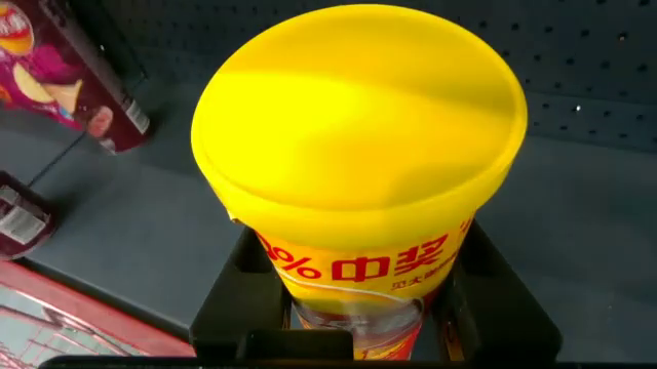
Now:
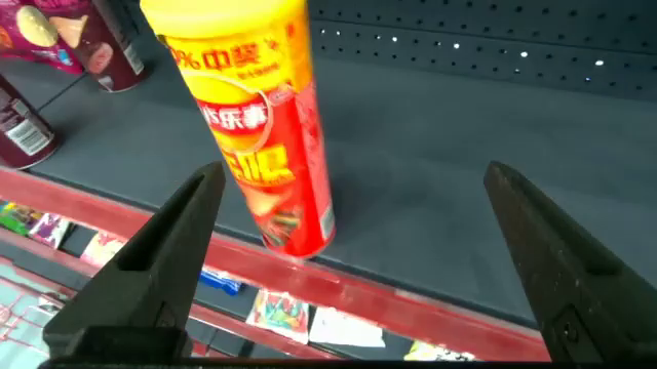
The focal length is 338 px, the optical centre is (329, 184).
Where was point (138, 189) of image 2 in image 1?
[141, 292]
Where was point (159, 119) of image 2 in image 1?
[166, 191]
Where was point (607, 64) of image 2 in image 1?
out of view
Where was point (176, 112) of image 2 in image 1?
[184, 181]
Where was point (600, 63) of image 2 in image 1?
out of view
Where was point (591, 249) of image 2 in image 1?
on the gripper
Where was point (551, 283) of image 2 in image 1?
on the gripper
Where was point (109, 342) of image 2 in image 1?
on the gripper
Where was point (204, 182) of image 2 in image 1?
on the gripper
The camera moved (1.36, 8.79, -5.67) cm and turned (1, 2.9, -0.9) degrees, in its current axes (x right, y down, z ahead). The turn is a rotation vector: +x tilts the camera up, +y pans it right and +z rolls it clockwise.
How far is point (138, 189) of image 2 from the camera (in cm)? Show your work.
Match in image 1: (141, 292)
Lens distortion: small
Without the rotation = (141, 292) rotated by (-1, -2.9, 0.9) degrees = (115, 299)
Disparity in y = 299 - 189 = 110 px
Pixels from centre = 299 - 184 = 115 px
Depth = (focal length * move down - pixels from centre * move ahead) / disparity = (338 * 8.79 - 115 * (-5.67)) / 110 = (2971.02 - (-652.05)) / 110 = 3623.07 / 110 = 32.9 cm
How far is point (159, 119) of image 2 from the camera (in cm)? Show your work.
Match in image 1: (166, 191)
Lens distortion: small
Without the rotation = (166, 191) rotated by (-1, -2.9, 0.9) degrees = (144, 194)
Disparity in y = 194 - 119 = 75 px
Pixels from centre = 194 - 184 = 10 px
Depth = (focal length * move down - pixels from centre * move ahead) / disparity = (338 * 8.79 - 10 * (-5.67)) / 75 = (2971.02 - (-56.7)) / 75 = 3027.72 / 75 = 40.4 cm
